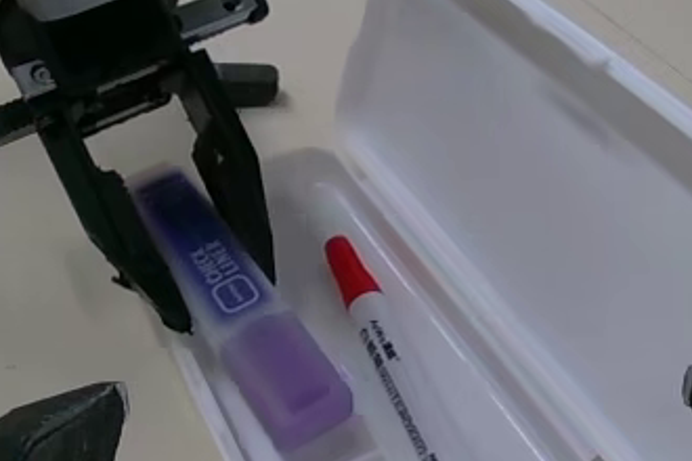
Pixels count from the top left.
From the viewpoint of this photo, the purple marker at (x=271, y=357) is 24.2 cm away.
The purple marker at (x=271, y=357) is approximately 2.7 cm in width.
